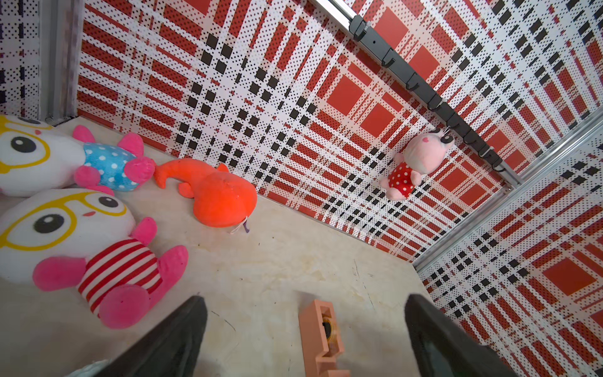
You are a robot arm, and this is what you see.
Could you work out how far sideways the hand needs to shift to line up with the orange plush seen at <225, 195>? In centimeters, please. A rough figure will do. It's 16 centimetres to the left.
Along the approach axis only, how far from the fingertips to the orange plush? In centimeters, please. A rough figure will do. Still 30 centimetres.
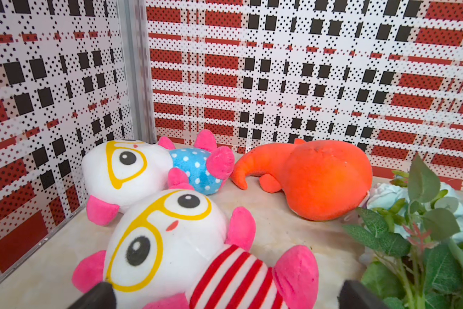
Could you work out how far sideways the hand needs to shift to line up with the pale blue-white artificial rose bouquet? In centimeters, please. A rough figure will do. It's 20 centimetres to the right.
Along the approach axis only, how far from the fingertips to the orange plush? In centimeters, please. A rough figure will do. Still 21 centimetres.
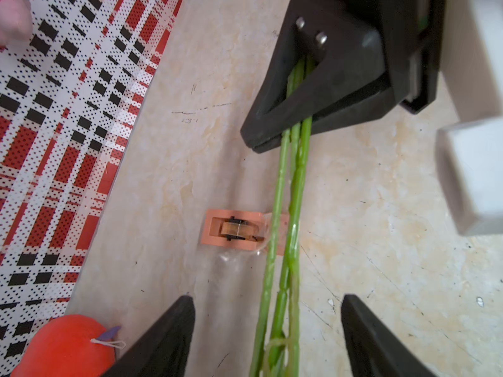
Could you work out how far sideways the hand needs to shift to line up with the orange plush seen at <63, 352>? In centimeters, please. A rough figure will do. It's 26 centimetres to the left.
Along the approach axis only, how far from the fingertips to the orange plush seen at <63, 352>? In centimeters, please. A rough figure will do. Still 9 centimetres.
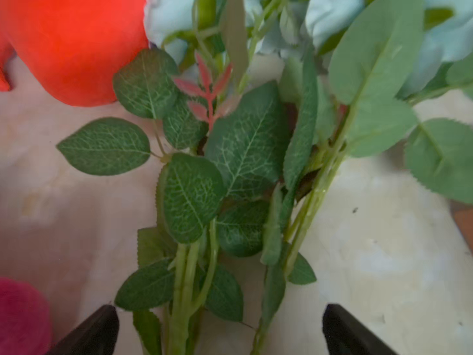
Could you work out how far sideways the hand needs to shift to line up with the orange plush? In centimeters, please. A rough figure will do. It's 8 centimetres to the left.
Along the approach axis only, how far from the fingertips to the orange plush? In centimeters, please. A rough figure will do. Still 8 centimetres.
